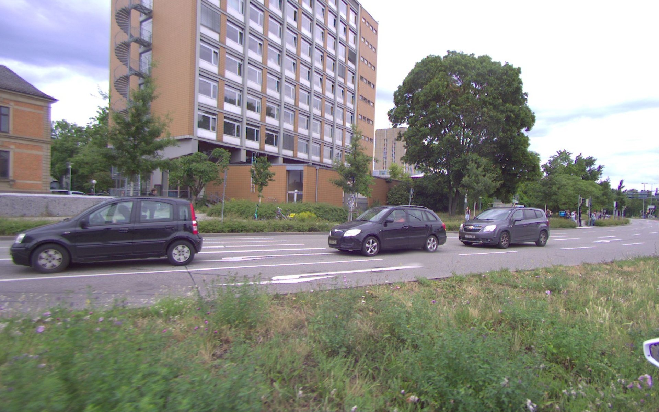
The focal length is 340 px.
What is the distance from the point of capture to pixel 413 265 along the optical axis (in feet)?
25.5

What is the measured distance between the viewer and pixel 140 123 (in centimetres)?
1507

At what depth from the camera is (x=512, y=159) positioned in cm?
3658

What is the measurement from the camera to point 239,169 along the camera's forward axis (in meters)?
37.2

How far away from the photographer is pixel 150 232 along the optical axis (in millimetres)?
7275

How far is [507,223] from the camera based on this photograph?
1351 cm

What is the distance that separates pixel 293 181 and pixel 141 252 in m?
29.0

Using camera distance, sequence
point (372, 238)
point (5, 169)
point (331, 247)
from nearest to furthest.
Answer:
point (372, 238)
point (331, 247)
point (5, 169)

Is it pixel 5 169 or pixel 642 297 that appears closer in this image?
pixel 642 297

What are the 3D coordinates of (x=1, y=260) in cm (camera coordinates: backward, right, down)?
(-741, -724, 108)

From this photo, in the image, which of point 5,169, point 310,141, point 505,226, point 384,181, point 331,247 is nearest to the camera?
point 331,247

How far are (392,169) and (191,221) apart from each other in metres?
72.8

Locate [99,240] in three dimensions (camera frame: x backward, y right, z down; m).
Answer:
(-6.81, -4.68, 0.63)

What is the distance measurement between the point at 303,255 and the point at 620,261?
25.9ft

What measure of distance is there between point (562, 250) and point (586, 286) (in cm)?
732

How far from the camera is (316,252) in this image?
9862 millimetres

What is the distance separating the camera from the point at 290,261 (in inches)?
318

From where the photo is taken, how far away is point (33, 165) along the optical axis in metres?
34.4

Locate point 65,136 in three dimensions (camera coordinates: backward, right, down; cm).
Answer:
(-7891, -6219, -1620)

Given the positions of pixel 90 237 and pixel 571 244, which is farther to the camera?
pixel 571 244

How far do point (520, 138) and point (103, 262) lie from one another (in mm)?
37565

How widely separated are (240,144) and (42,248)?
120 feet

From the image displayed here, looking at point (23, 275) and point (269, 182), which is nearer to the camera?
point (23, 275)
